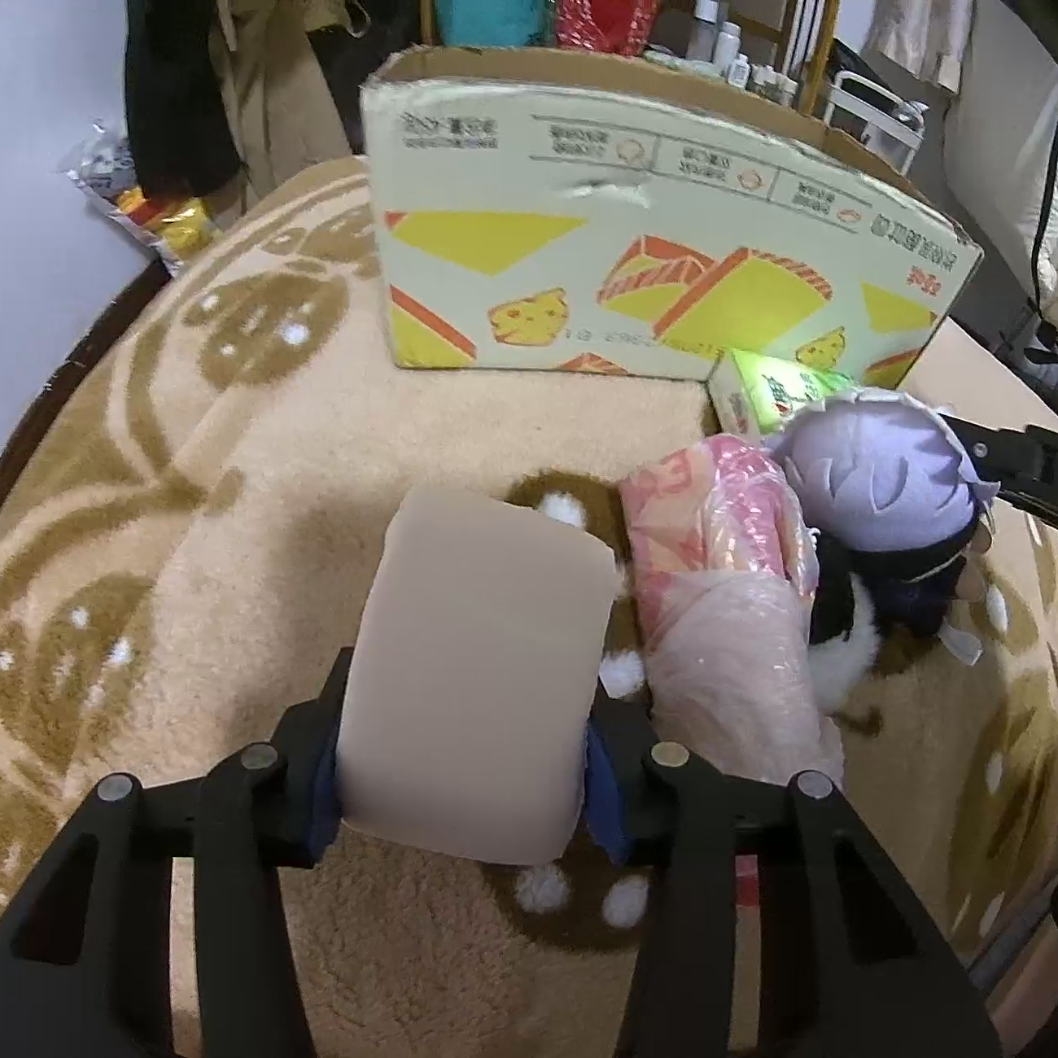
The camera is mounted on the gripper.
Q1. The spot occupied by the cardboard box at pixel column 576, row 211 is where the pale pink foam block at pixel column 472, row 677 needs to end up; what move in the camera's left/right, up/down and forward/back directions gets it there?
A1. right by 32 millimetres, then up by 123 millimetres, then forward by 38 millimetres

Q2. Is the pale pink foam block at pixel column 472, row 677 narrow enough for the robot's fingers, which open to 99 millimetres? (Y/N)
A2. Y

